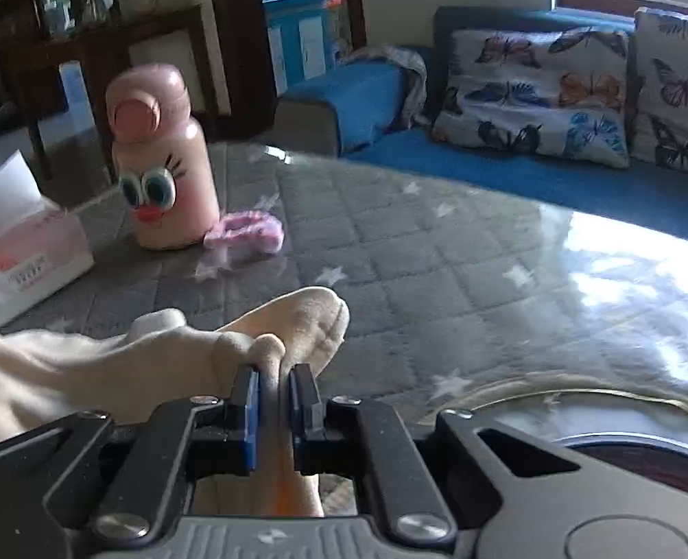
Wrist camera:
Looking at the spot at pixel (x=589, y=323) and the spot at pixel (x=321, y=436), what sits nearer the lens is the spot at pixel (x=321, y=436).
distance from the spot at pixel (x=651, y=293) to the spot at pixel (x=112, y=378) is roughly 14 inches
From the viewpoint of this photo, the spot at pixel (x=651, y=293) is 13 inches away.
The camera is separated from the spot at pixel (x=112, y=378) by 7 inches.
